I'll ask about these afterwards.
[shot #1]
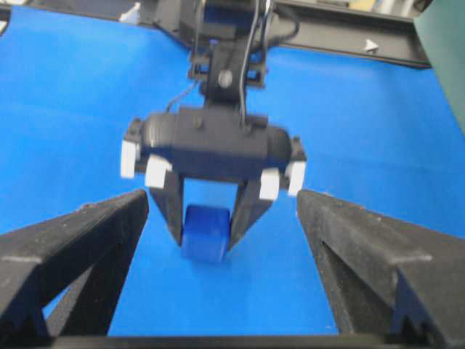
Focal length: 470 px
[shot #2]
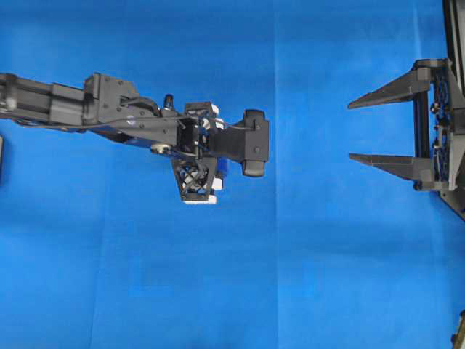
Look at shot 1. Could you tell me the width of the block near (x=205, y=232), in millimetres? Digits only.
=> 38
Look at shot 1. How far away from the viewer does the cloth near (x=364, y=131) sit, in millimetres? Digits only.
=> 633
